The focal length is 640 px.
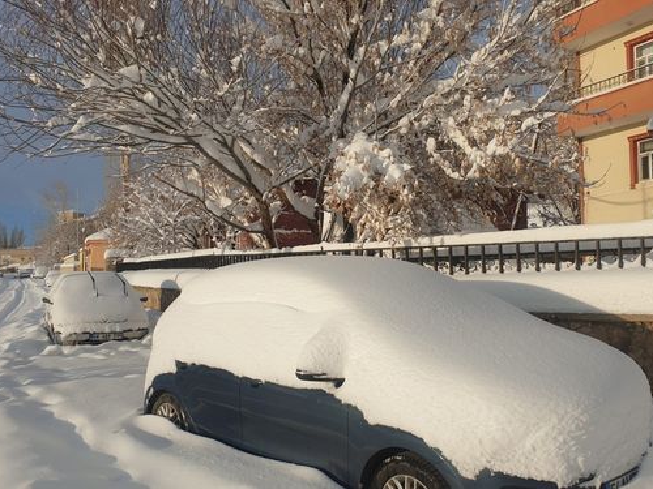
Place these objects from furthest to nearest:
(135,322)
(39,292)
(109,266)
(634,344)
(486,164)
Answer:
(39,292), (109,266), (135,322), (486,164), (634,344)

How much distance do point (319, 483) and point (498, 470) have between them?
3.88 feet

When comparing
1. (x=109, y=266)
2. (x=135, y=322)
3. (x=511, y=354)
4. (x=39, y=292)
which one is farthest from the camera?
(x=39, y=292)

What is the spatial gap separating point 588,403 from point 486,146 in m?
6.73

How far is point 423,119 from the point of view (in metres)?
10.8

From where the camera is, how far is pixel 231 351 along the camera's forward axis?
4.66 m

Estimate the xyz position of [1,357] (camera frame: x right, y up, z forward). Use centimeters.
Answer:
(-528, -185, 1031)

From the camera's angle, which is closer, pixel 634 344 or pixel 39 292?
pixel 634 344

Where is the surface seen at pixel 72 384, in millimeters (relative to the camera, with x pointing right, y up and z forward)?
(-3077, -1693, 7710)

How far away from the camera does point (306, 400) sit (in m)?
4.00

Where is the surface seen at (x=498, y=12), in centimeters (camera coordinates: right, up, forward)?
(298, 404, 1130)

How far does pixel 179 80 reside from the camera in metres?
11.1

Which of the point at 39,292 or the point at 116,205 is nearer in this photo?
the point at 116,205

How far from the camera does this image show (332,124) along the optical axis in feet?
37.3

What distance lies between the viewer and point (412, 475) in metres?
3.43

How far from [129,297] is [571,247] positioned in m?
8.07

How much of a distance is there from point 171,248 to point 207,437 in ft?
74.3

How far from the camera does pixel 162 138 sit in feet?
37.9

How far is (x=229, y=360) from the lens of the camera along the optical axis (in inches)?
184

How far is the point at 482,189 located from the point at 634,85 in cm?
834

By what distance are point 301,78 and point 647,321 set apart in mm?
8599

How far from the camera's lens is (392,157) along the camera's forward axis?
9.42 m
